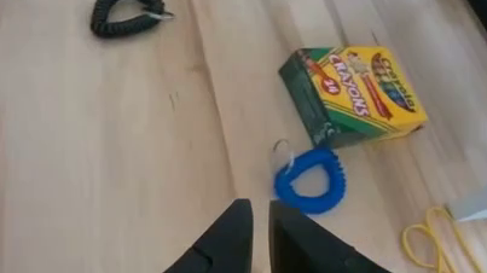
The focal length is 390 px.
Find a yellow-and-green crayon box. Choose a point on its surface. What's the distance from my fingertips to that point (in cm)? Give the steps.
Where the fingertips would meet: pixel (268, 216), depth ≈ 10.9 cm
Yellow-and-green crayon box: pixel (351, 91), depth ≈ 28.2 cm
Ahead = object depth - fingertip depth = 28.2 - 10.9 = 17.3 cm
Right of the fingertips ≈ 7.7 cm
Down from the fingertips ≈ -6.1 cm
Straight-line distance = √(ahead² + right² + down²) = √(17.3² + 7.7² + (-6.1)²) = 19.9 cm
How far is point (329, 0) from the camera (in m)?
0.379
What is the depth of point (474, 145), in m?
0.357
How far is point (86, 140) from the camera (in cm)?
22.0
